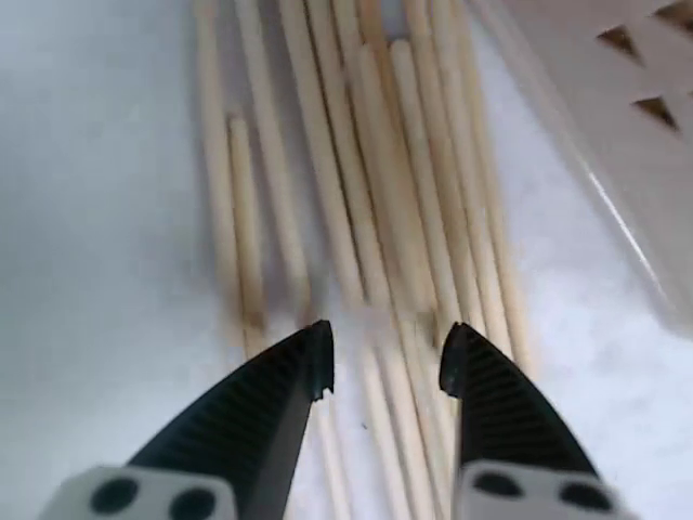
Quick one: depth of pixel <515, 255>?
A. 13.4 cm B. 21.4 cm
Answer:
A. 13.4 cm
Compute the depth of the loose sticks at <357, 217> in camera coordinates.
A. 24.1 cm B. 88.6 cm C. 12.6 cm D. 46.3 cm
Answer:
C. 12.6 cm
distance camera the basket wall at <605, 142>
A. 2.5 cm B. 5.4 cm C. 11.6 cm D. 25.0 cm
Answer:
C. 11.6 cm
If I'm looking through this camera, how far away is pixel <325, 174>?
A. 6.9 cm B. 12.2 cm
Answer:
B. 12.2 cm
